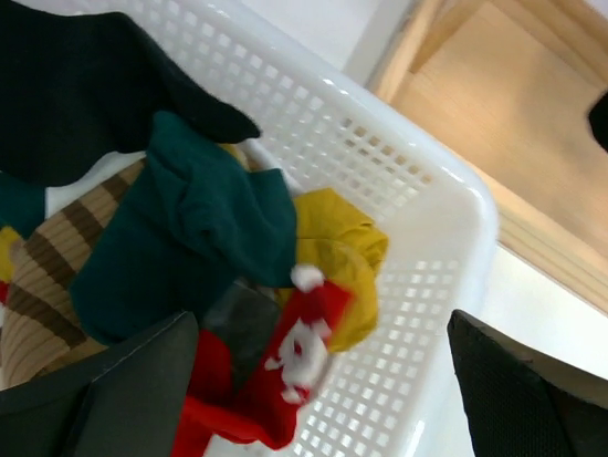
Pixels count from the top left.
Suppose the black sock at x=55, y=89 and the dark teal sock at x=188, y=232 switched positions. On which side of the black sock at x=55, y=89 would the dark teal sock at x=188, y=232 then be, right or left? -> left
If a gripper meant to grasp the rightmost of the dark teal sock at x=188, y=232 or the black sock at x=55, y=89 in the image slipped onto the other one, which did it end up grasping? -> the black sock
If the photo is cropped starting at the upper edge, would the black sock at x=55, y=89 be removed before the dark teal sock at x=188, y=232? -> yes
